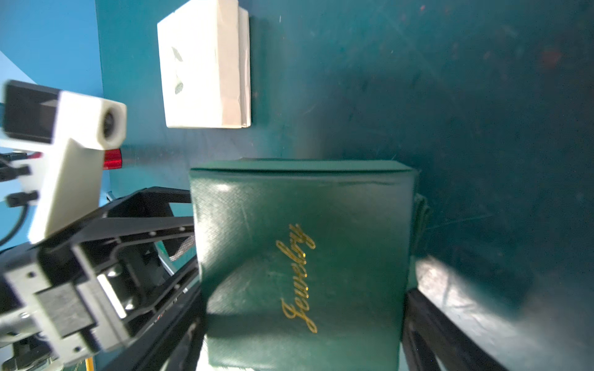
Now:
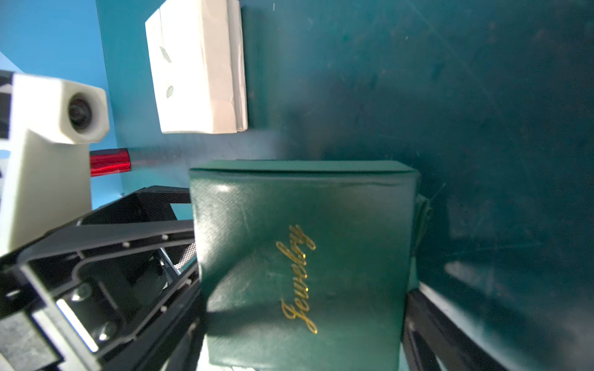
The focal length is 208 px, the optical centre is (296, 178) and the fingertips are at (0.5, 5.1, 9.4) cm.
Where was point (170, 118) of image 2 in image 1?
[177, 113]
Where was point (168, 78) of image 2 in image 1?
[178, 75]
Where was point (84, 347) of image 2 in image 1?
[115, 314]
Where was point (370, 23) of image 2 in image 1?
[362, 38]
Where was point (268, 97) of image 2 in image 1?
[270, 97]
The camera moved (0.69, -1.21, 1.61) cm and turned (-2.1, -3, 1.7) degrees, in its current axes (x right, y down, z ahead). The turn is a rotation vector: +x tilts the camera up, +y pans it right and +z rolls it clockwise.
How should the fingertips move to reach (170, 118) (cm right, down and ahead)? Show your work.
Same point in image 1: (177, 113)
Lens distortion: small
With the camera's turn undone = (177, 113) rotated by (2.1, 3, -1.7) degrees = (188, 110)
Parallax in x = 188 - 170 = 18 px
Pixels from centre = 188 - 296 = -108 px
Depth = (focal length * move right - pixels from centre * move ahead) / parallax = (208 * 0.69 - (-108) * 1.61) / 18 = (143.52 - (-173.88)) / 18 = 317.4 / 18 = 17.6 cm
Right of the camera ≈ -10.6 cm
Down from the camera ≈ -4.8 cm
From the fingertips = (right, down, depth) - fingertips = (-10.6, -4.8, 17.6) - (0.5, 5.1, 9.4) = (-11.1, -9.9, 8.2) cm
Between the fingers? no
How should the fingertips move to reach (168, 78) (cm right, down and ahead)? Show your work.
Same point in image 1: (178, 75)
Lens distortion: small
With the camera's turn undone = (178, 75) rotated by (2.1, 3, -1.7) degrees = (187, 72)
Parallax in x = 187 - 168 = 19 px
Pixels from centre = 187 - 296 = -109 px
Depth = (focal length * move right - pixels from centre * move ahead) / parallax = (208 * 0.69 - (-109) * 1.61) / 19 = (143.52 - (-175.49)) / 19 = 319.01 / 19 = 16.8 cm
Right of the camera ≈ -10.4 cm
Down from the camera ≈ -7.6 cm
From the fingertips = (right, down, depth) - fingertips = (-10.4, -7.6, 16.8) - (0.5, 5.1, 9.4) = (-10.9, -12.7, 7.4) cm
Between the fingers? no
